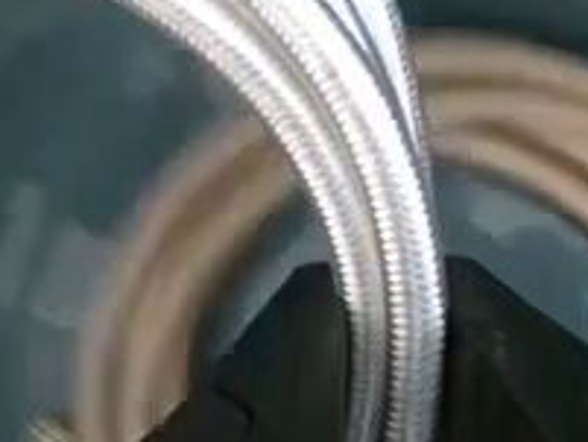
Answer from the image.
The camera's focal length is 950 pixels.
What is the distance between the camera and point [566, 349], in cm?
about 8.2 cm
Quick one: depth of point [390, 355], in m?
about 0.093 m
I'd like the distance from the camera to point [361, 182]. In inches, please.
about 3.5 in
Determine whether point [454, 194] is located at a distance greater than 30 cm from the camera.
no
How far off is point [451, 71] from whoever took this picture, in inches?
about 6.9 in
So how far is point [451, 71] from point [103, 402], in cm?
about 9.4 cm
